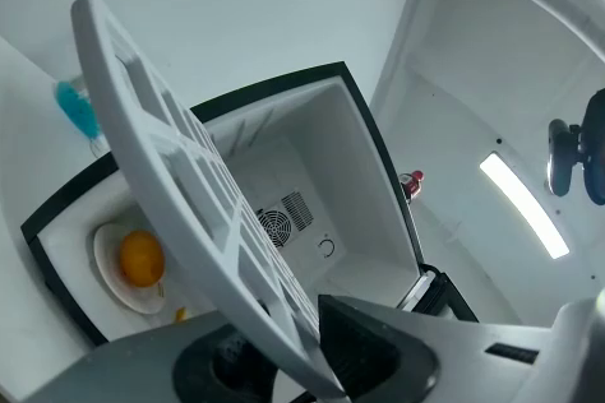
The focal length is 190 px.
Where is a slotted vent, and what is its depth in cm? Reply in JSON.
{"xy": [295, 205], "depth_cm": 43.7}
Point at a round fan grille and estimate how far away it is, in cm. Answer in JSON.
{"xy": [275, 223], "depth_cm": 40.9}
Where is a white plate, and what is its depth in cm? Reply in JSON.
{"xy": [144, 300], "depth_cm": 20.8}
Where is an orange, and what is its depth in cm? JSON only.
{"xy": [142, 256], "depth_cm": 21.1}
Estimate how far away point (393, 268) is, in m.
0.354
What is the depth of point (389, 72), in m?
1.587
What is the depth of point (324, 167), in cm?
38.4
